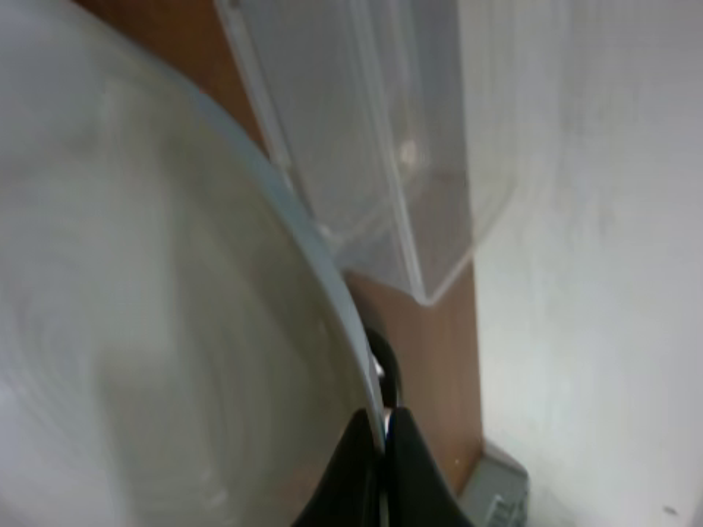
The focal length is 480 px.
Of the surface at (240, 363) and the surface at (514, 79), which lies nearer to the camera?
The surface at (240, 363)
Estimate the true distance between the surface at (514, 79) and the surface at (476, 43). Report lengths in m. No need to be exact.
Around 0.06 m
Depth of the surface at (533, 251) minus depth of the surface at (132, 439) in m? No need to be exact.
Around 0.48 m
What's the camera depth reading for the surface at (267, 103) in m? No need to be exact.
Around 0.32 m
